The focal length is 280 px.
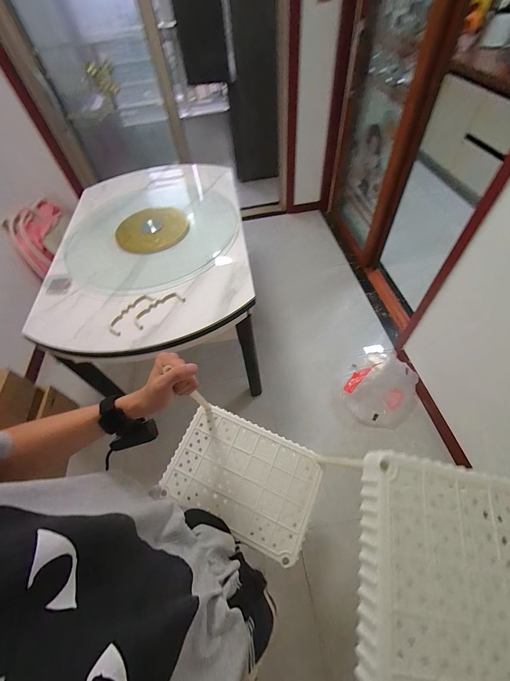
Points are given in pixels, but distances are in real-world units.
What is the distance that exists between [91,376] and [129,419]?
0.944 metres

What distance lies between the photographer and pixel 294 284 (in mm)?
2348

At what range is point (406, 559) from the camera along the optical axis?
283 mm

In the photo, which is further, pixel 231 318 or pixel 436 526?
pixel 231 318

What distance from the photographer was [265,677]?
3.167 feet

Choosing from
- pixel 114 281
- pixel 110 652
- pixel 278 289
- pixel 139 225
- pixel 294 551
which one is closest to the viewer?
pixel 110 652

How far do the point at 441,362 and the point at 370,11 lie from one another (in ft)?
6.840

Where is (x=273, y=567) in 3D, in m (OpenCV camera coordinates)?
(0.083, 0.992, 1.231)

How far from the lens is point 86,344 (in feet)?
3.150

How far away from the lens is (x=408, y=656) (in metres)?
0.253

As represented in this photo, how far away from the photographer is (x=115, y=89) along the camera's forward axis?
2.023 metres

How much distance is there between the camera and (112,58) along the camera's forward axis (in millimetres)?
1877

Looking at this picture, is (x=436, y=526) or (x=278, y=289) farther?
(x=278, y=289)

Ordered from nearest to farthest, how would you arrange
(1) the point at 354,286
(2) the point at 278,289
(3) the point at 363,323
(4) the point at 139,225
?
(4) the point at 139,225 → (3) the point at 363,323 → (1) the point at 354,286 → (2) the point at 278,289

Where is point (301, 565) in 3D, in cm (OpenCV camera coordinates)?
(20.1, 96.2, 120.8)

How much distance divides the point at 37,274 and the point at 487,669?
92.92 inches

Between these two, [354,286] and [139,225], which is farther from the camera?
[354,286]

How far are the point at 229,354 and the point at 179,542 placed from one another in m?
1.388

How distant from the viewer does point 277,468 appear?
21.16 inches

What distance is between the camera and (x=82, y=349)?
957 millimetres

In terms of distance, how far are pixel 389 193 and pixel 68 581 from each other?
2176 mm

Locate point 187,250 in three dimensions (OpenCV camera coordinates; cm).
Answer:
(-28.6, -38.1, 119.9)

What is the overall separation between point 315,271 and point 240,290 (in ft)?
4.747
